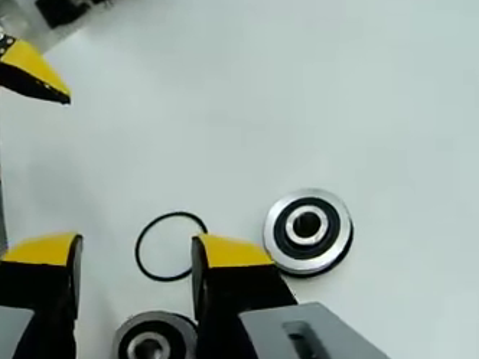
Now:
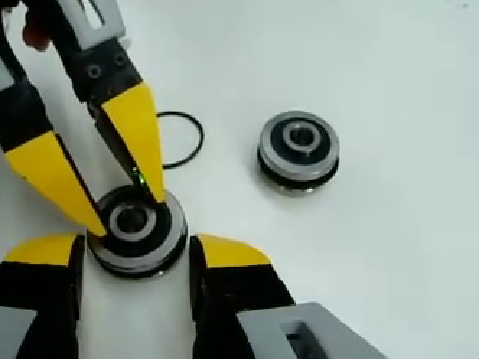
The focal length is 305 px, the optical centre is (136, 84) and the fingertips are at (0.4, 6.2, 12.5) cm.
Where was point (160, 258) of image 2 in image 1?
out of view
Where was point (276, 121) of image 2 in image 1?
[277, 213]
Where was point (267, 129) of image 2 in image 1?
[269, 226]
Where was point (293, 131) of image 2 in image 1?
[297, 221]
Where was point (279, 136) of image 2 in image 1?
[282, 232]
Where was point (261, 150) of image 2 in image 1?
[268, 250]
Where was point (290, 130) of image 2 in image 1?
[293, 220]
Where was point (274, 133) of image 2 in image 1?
[277, 229]
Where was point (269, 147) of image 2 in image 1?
[275, 248]
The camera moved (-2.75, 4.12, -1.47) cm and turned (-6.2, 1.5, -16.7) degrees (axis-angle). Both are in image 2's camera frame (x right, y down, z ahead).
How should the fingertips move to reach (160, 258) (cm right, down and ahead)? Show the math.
In image 1: out of view, so can't triangulate
Estimated depth: about 10.3 cm
Right of the camera: about 0.9 cm
Down from the camera: about 6.7 cm
From the fingertips = (right, down, depth) - fingertips = (0.9, 6.7, 10.3) - (0.4, 6.2, 12.5) = (0.5, 0.5, -2.2) cm
Is that point where the fingertips would close? yes
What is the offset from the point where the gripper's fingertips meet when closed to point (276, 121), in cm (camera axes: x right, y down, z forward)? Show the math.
In image 1: (277, 213)
Lens distortion: too large to triangulate
Estimated depth: about 14.3 cm
Right of the camera: about 7.1 cm
Down from the camera: about 1.9 cm
From the fingertips = (right, down, depth) - fingertips = (7.1, 1.9, 14.3) - (0.4, 6.2, 12.5) = (6.7, -4.3, 1.8) cm
Is that point where the fingertips would close? no
